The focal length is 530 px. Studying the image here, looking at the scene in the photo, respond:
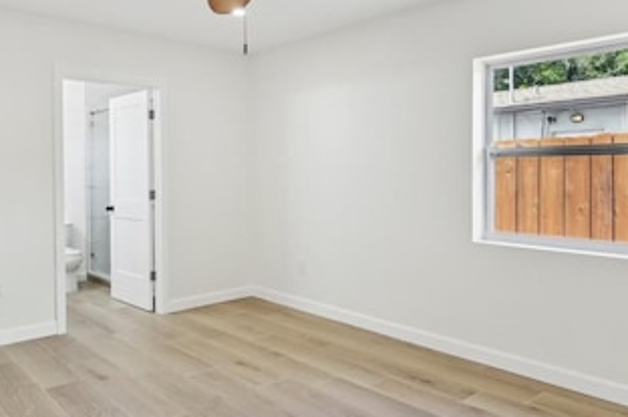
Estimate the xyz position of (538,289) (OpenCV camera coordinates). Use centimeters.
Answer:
(139, 48, 330)

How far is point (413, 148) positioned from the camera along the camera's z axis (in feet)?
13.0

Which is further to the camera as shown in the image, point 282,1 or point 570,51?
point 282,1

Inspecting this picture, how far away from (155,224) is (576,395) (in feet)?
11.7

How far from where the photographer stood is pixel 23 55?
4.01 meters

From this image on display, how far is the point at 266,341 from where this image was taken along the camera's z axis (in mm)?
4117

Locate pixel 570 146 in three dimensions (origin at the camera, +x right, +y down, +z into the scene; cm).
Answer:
(160, -40, 325)

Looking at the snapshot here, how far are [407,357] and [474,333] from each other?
48cm

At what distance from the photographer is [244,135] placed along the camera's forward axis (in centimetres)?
543

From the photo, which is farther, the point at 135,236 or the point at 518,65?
the point at 135,236

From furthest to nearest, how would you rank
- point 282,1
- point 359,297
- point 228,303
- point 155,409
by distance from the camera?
point 228,303 > point 359,297 > point 282,1 > point 155,409

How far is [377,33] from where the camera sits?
13.6 feet

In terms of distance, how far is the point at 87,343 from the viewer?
13.5 ft

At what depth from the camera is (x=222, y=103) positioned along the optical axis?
5.24 m

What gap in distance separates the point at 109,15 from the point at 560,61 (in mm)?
3287

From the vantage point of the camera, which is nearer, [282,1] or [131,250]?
[282,1]

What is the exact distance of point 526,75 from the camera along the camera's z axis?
3.43m

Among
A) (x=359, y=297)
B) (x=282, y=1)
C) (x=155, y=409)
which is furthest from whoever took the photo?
(x=359, y=297)

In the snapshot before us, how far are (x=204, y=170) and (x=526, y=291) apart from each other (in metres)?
3.11

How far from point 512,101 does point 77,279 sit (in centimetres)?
507

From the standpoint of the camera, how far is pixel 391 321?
421 cm

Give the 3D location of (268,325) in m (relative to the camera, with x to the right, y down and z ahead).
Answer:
(-0.37, 0.95, 4.52)

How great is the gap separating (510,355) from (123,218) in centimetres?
373
